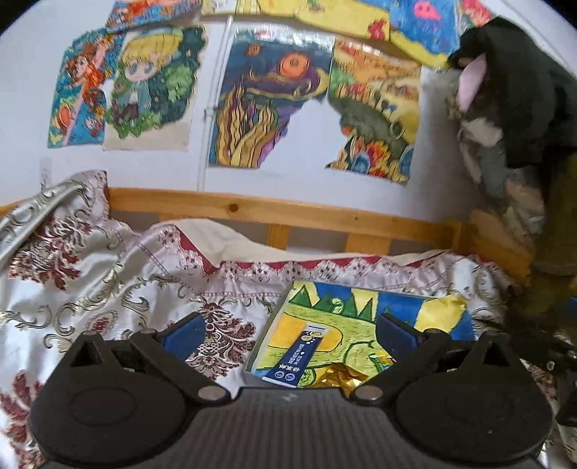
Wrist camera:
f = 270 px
Give the depth of pixel (402,227) relative to the camera. I need it in centimetres. A rough figure will do. Say it as you would aloud. Sixty-three centimetres.
which of pixel (520,237) and pixel (347,141) does the camera see from farther away Pixel (347,141).
depth from camera for pixel (182,343)
I need it in centimetres. A rough figure will do. Say it as you would aloud. Eleven centimetres.
Distance from camera to pixel (235,228): does it exceed 30 centimetres? Yes.
Depth estimate for pixel (308,391), please. I need it in centimetres. A rough figure will do. Say it as you would aloud. Six centimetres.
Give the 3D distance separating pixel (402,227) and pixel (347,141). I need it in centimetres. A rough figure will do. Say it as you would aloud. Twenty-five centimetres.
